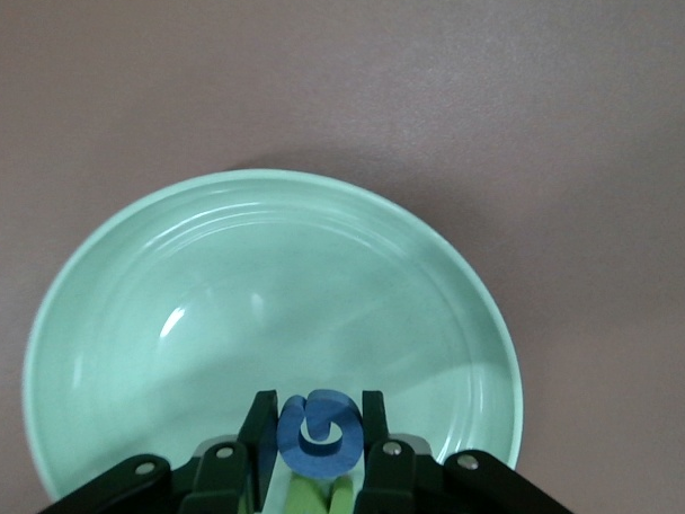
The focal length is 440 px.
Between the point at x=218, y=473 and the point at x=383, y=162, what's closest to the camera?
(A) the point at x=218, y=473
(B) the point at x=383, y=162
A
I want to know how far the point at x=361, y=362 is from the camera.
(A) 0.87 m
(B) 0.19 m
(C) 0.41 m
B
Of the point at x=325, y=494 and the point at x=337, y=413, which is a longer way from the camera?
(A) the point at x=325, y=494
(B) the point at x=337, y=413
A
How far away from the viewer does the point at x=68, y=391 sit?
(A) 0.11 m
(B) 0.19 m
B
